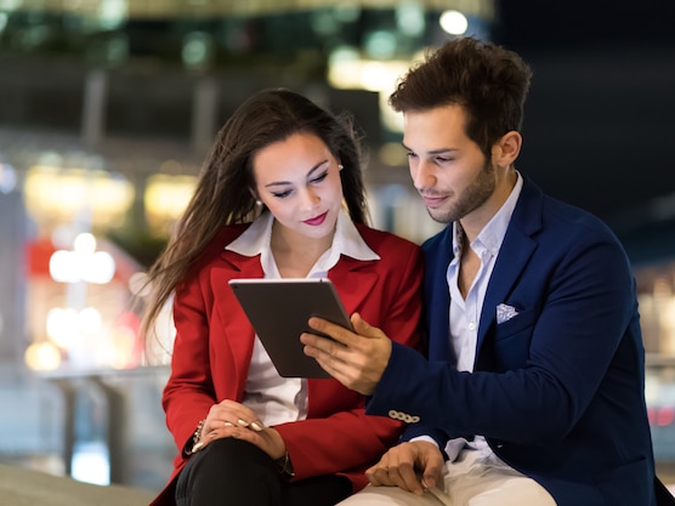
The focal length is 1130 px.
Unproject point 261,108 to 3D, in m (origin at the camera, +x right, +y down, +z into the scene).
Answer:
(-0.21, -0.40, 3.14)

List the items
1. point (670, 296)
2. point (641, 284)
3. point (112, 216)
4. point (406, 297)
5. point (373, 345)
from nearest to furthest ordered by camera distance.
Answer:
point (373, 345), point (406, 297), point (670, 296), point (641, 284), point (112, 216)

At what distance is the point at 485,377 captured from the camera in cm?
240

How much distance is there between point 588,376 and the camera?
2.44 meters

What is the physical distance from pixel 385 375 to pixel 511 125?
29.6 inches

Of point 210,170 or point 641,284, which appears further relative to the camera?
point 641,284

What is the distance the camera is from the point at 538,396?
93.5 inches

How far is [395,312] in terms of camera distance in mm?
3015

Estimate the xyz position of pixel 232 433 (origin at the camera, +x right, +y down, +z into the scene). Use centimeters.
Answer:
(-24, 42, 262)

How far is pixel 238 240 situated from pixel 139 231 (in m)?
15.4

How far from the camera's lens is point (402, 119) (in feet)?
9.08

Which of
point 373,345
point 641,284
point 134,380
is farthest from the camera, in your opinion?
point 641,284

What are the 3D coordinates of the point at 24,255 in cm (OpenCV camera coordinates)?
(-512, 4, 1846)

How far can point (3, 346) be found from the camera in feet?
59.2

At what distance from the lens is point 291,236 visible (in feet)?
10.6

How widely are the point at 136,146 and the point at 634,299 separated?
1658 centimetres

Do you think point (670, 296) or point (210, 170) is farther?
point (670, 296)

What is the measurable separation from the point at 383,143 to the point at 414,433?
619 inches

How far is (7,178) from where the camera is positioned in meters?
18.4

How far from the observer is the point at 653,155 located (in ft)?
136

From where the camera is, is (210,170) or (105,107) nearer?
(210,170)

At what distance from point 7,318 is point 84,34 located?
16.9ft

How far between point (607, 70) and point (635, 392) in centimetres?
3804
